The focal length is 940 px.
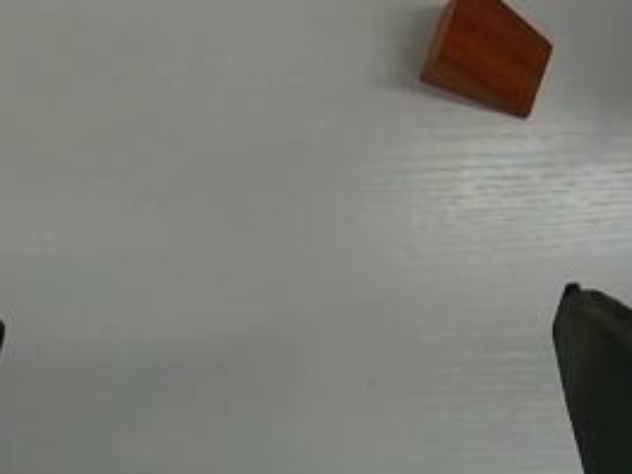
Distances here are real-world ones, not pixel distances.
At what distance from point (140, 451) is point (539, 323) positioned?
0.480 feet

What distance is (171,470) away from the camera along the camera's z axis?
329 millimetres

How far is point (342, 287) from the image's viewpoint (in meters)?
0.333

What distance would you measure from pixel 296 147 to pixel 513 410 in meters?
0.119

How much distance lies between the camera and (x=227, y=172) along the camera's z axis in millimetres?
332

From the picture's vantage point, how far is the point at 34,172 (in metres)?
0.329

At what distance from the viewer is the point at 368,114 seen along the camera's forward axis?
334mm

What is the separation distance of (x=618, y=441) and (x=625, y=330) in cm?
1.4

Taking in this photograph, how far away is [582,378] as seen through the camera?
5.38 inches

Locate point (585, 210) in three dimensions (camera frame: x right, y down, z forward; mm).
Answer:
(96, -10, 336)

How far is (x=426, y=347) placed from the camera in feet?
1.093

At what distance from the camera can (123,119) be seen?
1.086ft

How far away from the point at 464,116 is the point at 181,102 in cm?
10.1

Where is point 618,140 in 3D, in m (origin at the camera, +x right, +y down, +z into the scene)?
(0.109, -0.035, 0.337)

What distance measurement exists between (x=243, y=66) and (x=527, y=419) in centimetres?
16.0

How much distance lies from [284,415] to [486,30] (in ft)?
0.486

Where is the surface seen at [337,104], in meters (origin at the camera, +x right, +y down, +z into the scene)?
(0.008, -0.047, 0.334)

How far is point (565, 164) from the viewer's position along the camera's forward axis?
33.6 centimetres
